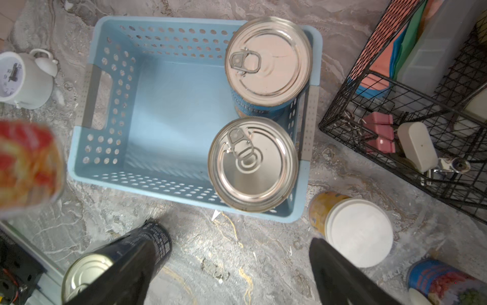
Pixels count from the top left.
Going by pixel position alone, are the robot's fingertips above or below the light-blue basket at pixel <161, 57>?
Below.
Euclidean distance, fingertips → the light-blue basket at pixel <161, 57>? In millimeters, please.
Approx. 322 millimeters.
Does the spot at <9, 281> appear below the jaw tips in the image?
Yes.
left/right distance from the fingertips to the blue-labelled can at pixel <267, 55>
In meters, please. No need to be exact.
Right 0.03 meters.
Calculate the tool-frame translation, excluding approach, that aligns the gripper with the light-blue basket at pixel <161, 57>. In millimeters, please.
Left 135 millimeters and up 90 millimeters.
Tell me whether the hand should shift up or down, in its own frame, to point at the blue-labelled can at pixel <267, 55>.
Up.
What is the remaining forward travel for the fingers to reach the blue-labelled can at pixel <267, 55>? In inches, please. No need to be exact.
Approx. 5 inches.
